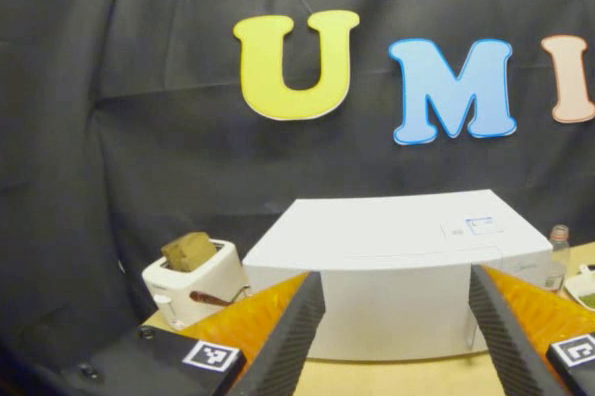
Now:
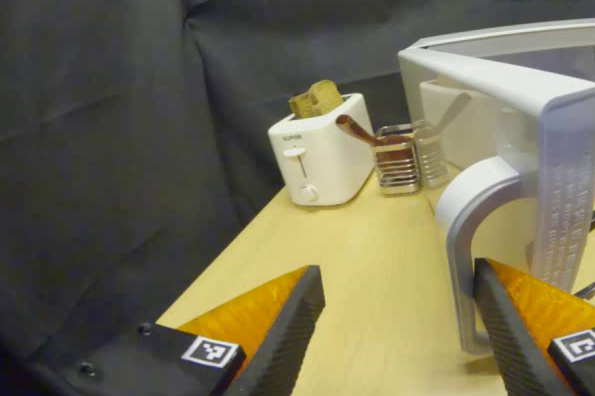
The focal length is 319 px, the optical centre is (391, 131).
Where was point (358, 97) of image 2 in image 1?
[230, 248]
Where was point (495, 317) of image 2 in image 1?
on the gripper
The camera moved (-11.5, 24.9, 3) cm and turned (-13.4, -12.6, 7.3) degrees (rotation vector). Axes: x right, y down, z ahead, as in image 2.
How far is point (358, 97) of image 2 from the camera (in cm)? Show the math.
Match in image 1: (230, 248)
Lens distortion: too large to triangulate
Depth ≈ 65.9 cm
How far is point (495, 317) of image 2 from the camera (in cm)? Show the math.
Match in image 1: it moves with the camera, so can't triangulate
Depth ≈ 9.9 cm
